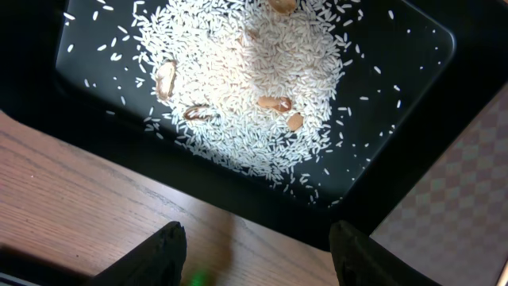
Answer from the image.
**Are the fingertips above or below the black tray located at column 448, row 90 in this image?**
Below.

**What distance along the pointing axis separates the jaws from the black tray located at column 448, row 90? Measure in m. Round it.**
0.11 m.

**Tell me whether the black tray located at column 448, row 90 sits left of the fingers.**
No.

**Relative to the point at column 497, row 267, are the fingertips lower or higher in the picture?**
Higher.

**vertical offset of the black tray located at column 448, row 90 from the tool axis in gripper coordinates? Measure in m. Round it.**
Up by 0.03 m.

